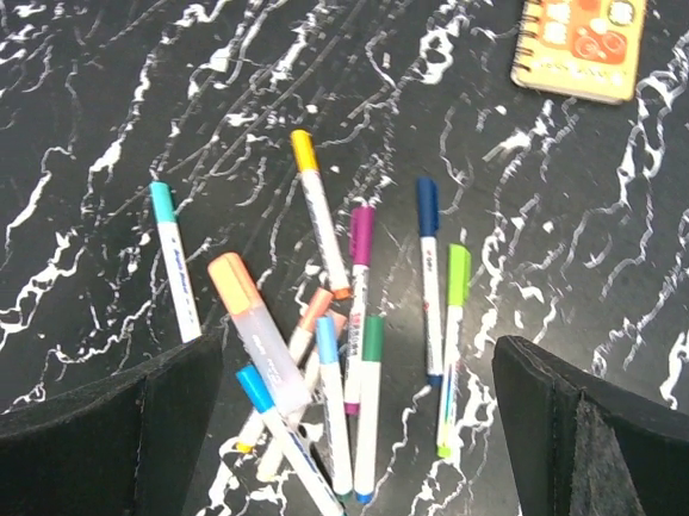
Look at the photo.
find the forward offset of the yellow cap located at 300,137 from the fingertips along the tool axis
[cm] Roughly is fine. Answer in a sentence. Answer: Depth-wise, along the approach, the yellow cap located at 300,137 lies in front of the fingers by 21 cm.
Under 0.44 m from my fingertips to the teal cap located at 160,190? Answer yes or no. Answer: Yes.
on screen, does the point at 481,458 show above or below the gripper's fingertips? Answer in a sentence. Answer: The point at 481,458 appears below the gripper's fingertips in the picture.
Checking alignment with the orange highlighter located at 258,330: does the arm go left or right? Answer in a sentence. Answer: To grasp the orange highlighter located at 258,330, the jaws have to slide left.
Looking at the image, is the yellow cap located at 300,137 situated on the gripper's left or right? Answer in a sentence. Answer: Relative to the gripper, the yellow cap located at 300,137 is on the left.
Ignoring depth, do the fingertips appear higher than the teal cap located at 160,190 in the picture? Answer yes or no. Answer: No.
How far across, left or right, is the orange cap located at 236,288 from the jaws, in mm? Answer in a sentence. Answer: The TCP must translate sideways to align with the orange cap located at 236,288, by 86 mm to the left.
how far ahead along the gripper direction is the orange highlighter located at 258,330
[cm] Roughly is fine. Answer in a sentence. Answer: In the gripper's forward direction, the gap from the tips to the orange highlighter located at 258,330 measures 9 cm.
